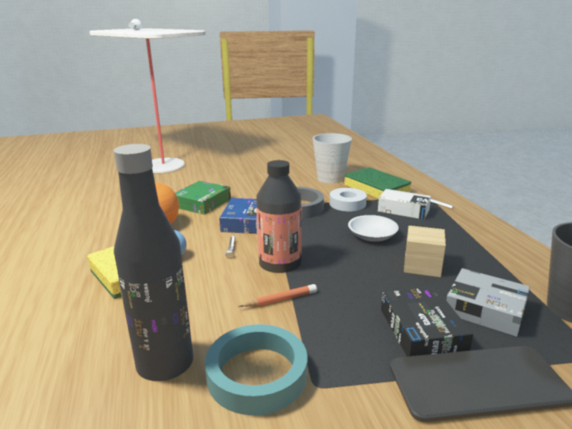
Operator: Which of the bolt at 230,251 or the box at 488,301 is the shorter distance from the camera?
Robot: box
Operator: Which of point 344,0 or the sponge at 375,181 is the shorter distance from the camera?
Robot: sponge at 375,181
Operator: Which of point 294,205 or point 428,345 is the shorter distance from the camera?
Robot: point 428,345
Operator: Which of point 452,202 or point 470,274 is the shorter distance from the camera?
Robot: point 470,274
Operator: Which of point 329,254 or point 548,399 is the shorter distance from the camera?
Robot: point 548,399
Operator: Quick check: how far is the box at 488,301 from the bolt at 230,251 in millimeters? Leave out the unit.
Robot: 350
Operator: Estimate the distance that separates point 470,274 and the sponge at 375,181. (in millimeters) Leave out the unit.
Robot: 349
